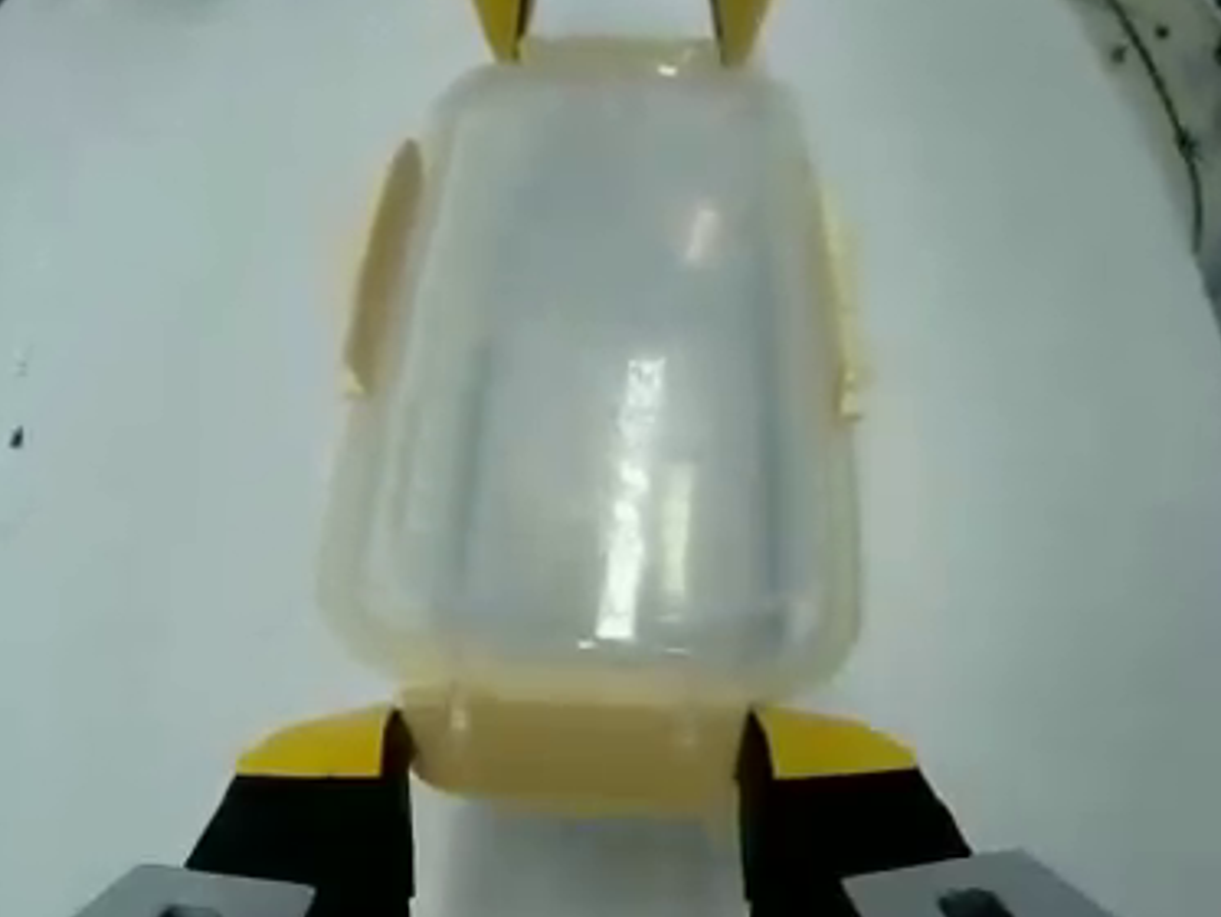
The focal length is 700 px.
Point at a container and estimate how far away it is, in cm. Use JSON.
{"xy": [590, 532], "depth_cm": 19.5}
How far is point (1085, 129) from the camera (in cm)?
27.3
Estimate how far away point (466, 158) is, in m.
0.243
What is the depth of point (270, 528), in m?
0.237
